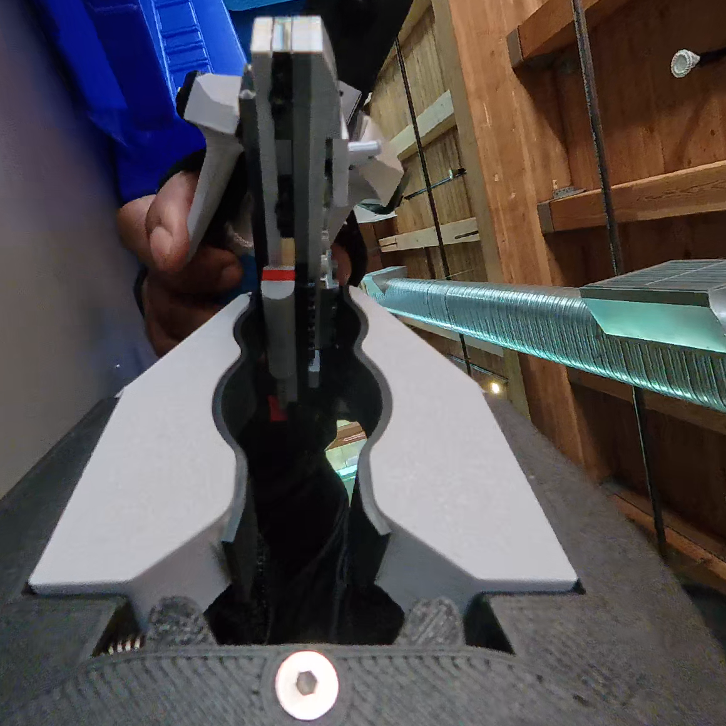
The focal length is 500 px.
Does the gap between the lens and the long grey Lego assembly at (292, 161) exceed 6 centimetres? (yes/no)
Yes.

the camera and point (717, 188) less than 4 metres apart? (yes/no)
Yes.

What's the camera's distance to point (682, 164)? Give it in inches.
121.7 inches.

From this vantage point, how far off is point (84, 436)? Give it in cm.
8.0 centimetres.

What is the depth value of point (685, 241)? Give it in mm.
3241 millimetres.

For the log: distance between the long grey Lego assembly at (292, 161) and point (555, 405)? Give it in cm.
457.2 centimetres.

